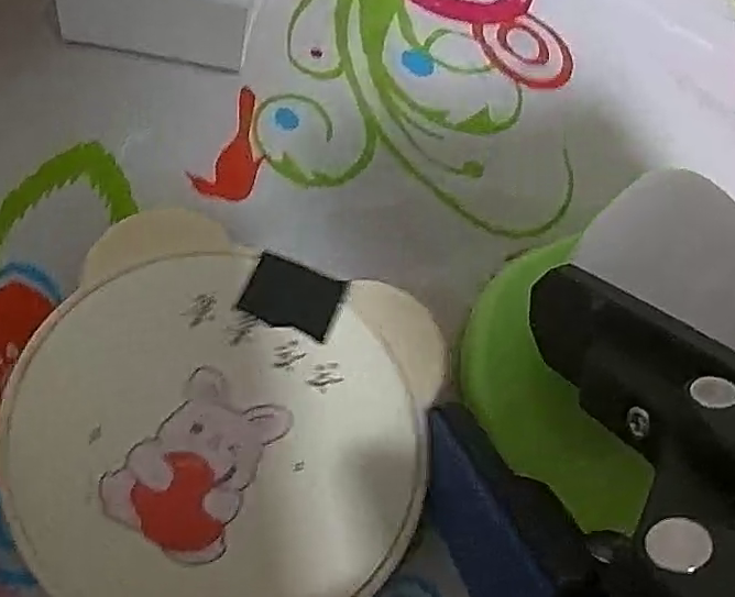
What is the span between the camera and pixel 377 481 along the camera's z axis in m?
0.115

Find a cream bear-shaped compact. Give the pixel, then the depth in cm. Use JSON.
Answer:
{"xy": [212, 460], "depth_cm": 10.7}

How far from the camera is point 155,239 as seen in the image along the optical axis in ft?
0.407

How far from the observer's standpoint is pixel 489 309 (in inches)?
5.37

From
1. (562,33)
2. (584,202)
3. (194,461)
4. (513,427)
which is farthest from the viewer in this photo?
(562,33)

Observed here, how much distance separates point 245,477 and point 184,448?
0.037 feet

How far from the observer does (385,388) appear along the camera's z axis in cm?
12.0

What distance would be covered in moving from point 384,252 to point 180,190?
44 mm

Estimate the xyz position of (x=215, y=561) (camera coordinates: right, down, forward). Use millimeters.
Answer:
(-22, 43, 102)

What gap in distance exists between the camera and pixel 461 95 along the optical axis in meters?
0.165

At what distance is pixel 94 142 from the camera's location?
13.4cm

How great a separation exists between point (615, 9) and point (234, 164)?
14.3cm

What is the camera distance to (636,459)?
133 millimetres

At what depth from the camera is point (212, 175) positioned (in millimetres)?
138

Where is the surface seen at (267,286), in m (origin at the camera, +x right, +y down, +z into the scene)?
(-0.018, -0.002, 0.120)

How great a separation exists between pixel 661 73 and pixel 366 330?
13.9 centimetres

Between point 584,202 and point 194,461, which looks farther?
point 584,202

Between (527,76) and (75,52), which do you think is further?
(527,76)
